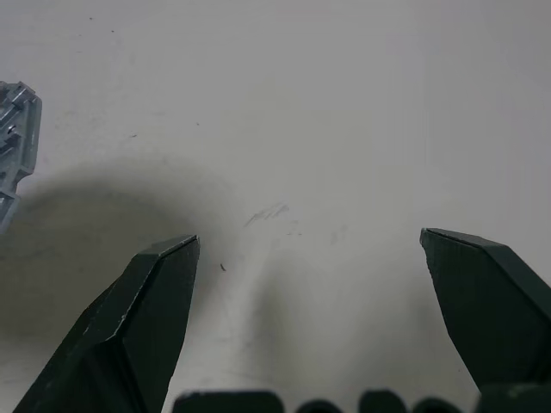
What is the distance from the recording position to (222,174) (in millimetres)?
196

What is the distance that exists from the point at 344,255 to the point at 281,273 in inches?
1.44

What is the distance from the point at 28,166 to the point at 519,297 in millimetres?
119

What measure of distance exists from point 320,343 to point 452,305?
90 mm

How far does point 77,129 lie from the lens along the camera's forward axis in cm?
19.2

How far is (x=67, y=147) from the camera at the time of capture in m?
0.185

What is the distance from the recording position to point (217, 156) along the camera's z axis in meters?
0.201

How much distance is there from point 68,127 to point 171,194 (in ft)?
0.243

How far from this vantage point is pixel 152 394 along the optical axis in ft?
0.222

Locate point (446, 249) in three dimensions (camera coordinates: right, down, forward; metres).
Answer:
(0.046, 0.011, 0.090)

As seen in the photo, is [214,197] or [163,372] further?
[214,197]

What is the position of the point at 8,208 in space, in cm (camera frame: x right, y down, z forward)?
(-6.5, 0.0, 8.0)

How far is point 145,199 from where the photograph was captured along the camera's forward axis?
0.589 ft

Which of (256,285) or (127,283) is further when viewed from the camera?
(256,285)

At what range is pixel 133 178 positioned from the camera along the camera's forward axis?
185mm

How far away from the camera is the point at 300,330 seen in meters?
0.164

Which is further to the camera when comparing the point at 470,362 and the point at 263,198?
the point at 263,198
